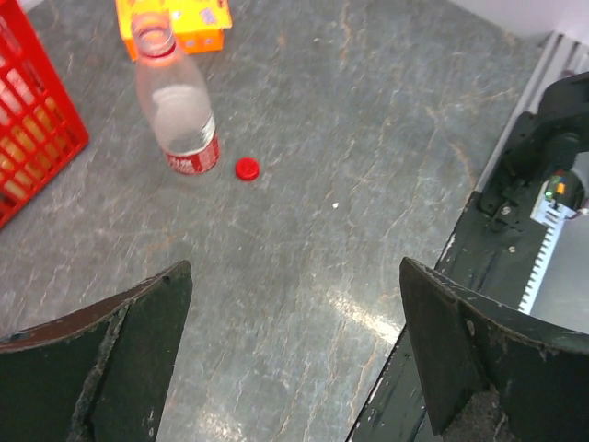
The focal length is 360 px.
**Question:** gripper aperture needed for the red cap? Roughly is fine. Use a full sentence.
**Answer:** The red cap has a width of 30 millimetres.

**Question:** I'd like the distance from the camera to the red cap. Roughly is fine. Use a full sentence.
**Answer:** The camera sees the red cap at a depth of 474 millimetres.

